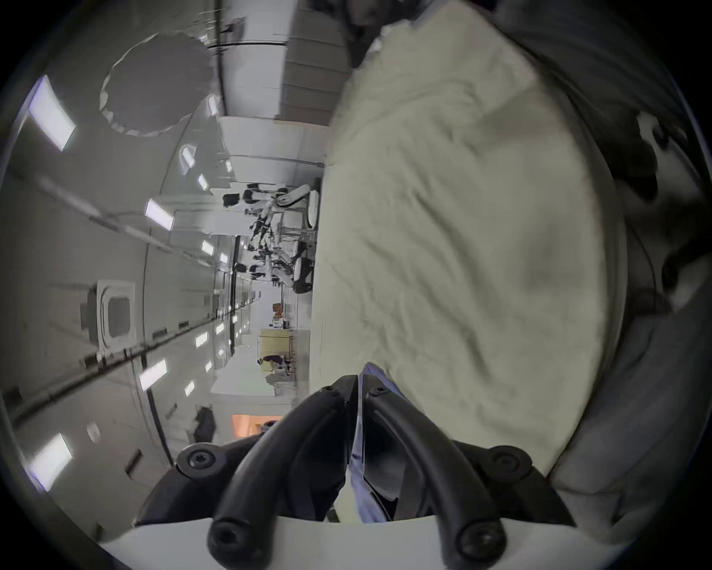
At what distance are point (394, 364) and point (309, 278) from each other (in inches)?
152.32

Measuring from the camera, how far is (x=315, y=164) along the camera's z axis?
330.6cm

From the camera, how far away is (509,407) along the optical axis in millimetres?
132

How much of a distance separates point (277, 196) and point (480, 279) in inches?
113.19

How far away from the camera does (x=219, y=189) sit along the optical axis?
3.03m

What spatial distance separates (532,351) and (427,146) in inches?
11.60

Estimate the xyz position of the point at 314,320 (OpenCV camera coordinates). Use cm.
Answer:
(-21.1, 17.3, 104.1)

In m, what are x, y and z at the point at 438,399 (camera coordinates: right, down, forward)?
(0.099, 0.136, 0.218)

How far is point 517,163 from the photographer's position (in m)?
0.13

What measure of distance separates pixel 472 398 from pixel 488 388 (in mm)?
24

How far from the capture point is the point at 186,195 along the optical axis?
15.621ft

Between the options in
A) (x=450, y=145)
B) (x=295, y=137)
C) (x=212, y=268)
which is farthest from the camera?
(x=212, y=268)

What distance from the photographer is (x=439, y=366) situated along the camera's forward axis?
226 millimetres

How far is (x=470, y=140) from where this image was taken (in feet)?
0.59

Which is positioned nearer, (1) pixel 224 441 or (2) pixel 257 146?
(2) pixel 257 146

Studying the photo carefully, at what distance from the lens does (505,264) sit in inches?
6.10

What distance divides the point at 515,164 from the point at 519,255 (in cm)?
8.5

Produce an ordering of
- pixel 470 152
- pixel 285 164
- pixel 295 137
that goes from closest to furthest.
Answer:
pixel 470 152
pixel 295 137
pixel 285 164

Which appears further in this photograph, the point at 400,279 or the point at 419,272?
the point at 400,279

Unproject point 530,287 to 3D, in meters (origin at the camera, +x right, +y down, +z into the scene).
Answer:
(0.139, 0.001, 0.132)

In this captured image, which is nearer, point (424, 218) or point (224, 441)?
point (424, 218)

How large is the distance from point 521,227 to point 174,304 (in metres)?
9.16

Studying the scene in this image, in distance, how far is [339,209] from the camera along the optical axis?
0.71 meters
